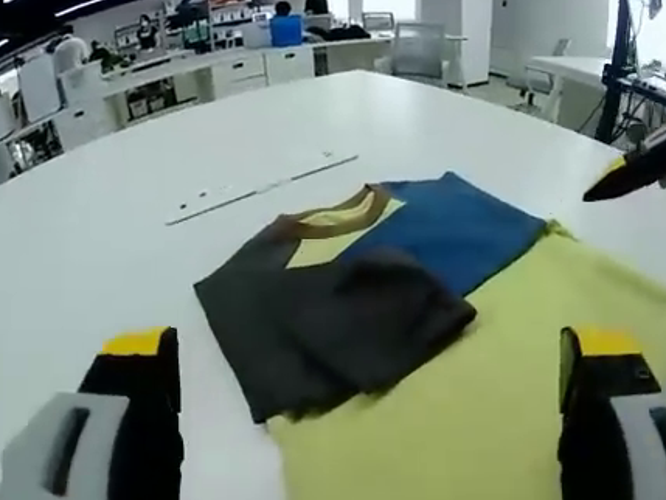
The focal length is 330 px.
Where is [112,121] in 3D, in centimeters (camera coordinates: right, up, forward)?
(-149.1, 75.7, 169.0)

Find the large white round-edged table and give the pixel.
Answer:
(41,233)

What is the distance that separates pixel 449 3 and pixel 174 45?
4.243 meters

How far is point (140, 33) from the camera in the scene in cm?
379.3

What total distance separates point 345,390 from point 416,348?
5.8cm

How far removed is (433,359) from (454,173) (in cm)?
27.2

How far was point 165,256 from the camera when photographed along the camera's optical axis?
0.326 meters

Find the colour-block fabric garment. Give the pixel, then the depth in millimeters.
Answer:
[475,404], 181 millimeters

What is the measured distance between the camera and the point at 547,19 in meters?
2.868

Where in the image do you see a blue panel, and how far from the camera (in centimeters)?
[452,230], 31.2 centimeters

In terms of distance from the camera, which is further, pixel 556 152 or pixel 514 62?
pixel 514 62

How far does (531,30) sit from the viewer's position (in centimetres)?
314.3

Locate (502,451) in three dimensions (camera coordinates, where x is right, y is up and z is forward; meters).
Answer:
(0.095, -0.128, 0.152)

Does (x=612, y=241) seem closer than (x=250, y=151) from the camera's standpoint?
Yes

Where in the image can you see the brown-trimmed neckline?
(329, 213)

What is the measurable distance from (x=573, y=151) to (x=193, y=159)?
67.5 cm

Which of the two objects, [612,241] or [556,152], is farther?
[556,152]

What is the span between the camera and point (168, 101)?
3.736 metres

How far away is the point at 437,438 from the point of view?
0.552ft

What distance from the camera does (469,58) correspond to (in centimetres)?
340.0

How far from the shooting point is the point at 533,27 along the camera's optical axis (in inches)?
122.02
